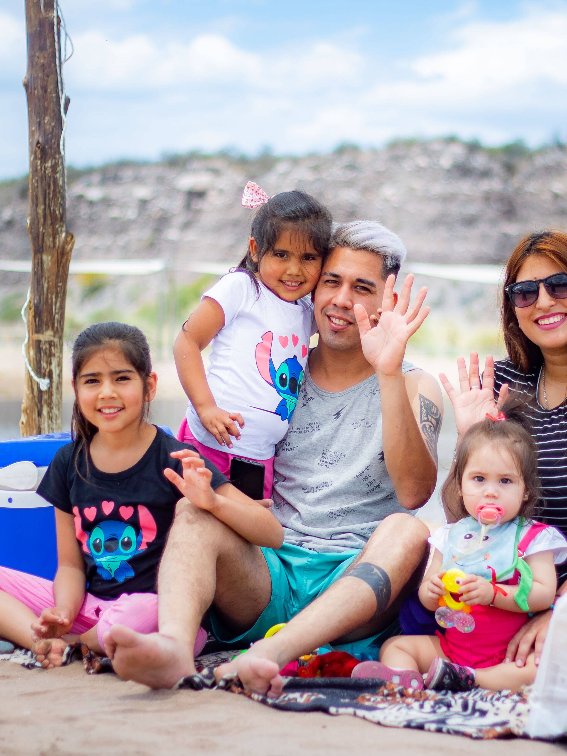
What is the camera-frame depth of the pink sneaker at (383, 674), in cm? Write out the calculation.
Edge pixels: (352, 669), (424, 682)
Real size across the view ~ 21.0 cm
Size in pixels = sqrt((424 - 352)**2 + (682 - 669)**2) = 73 px
Focal length ~ 860 px
Distance = focal length * real size / size in pixels = 860 * 21.0 / 73 = 247.4 cm
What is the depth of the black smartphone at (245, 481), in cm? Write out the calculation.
Edge pixels: (253, 460), (253, 500)
Real size across the view ~ 14.1 cm
Size in pixels = 500 - 460 = 40 px
Distance = focal length * real size / size in pixels = 860 * 14.1 / 40 = 303.1 cm
